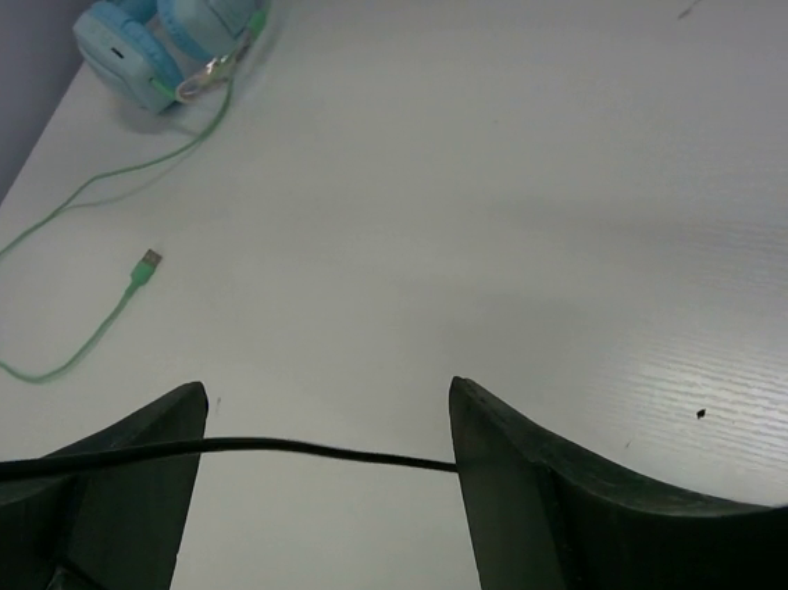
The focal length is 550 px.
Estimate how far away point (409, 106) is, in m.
0.396
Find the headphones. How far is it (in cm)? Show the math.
Position in the image: (211, 24)
Edge pixels: (79, 49), (246, 49)
Size in pixels = 246 − 79 = 167 px
True size ≈ 15.1 cm
Depth = focal length × true size / size in pixels = 550 × 15.1 / 167 = 49.7 cm
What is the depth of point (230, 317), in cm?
39.6
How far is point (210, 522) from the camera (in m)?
0.338
